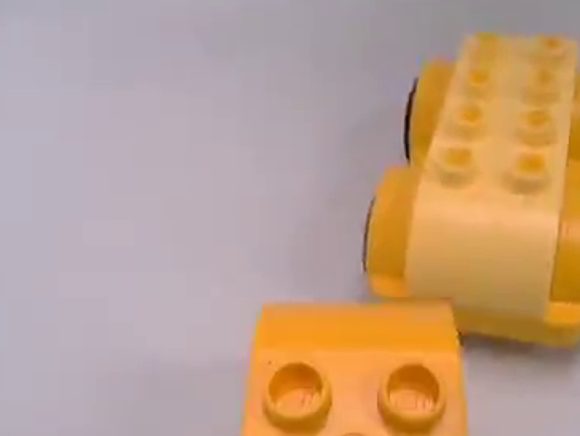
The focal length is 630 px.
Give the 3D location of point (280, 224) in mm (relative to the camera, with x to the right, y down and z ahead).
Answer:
(-3, 2, 199)

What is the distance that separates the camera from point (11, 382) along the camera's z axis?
178 millimetres

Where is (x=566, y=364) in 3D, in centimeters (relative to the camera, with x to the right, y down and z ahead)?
(6.8, 3.6, 14.6)

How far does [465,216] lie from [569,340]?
0.04m

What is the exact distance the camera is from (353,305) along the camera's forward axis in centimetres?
10.1

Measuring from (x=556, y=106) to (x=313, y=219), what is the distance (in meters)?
0.08

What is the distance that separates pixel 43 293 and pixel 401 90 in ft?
0.47

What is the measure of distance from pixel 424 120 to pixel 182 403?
0.10m

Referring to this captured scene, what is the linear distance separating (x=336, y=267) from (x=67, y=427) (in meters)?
0.08

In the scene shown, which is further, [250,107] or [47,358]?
[250,107]

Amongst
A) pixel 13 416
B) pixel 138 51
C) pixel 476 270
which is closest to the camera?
pixel 476 270

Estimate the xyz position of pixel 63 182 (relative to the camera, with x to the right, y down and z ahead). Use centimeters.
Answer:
(-8.2, -1.2, 23.6)

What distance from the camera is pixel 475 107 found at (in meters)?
0.15

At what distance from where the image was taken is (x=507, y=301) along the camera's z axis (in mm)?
135

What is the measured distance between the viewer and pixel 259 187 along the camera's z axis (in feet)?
0.70

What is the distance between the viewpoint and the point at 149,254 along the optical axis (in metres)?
0.20

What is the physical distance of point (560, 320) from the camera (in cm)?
13.2

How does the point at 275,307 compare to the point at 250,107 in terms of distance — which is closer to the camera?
the point at 275,307

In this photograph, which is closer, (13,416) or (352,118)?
(13,416)

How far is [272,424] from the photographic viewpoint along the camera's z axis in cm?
8.6

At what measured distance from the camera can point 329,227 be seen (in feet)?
0.63

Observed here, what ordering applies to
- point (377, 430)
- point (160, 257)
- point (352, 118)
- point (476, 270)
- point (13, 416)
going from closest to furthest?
point (377, 430) → point (476, 270) → point (13, 416) → point (160, 257) → point (352, 118)

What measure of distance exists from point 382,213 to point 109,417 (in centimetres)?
8.8
